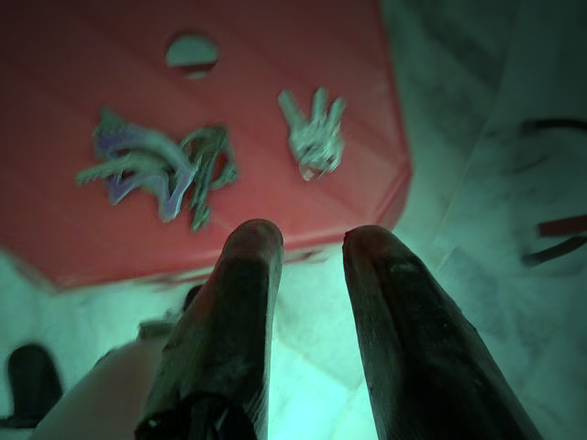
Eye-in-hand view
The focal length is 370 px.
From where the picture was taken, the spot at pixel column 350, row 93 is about 9.9 inches away.
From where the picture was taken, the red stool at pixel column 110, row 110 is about 9.1 inches away.
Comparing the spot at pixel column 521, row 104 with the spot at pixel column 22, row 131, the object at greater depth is the spot at pixel column 521, row 104.
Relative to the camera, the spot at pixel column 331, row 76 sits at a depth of 9.8 inches.
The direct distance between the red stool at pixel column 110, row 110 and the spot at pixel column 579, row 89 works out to 38.9 inches.
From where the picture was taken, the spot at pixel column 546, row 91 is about 32.0 inches away.
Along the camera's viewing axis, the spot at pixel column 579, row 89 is 32.5 inches out.
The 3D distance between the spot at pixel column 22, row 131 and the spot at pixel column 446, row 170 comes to 27.5 inches.
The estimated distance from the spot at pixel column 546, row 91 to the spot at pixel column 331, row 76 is 31.3 inches.
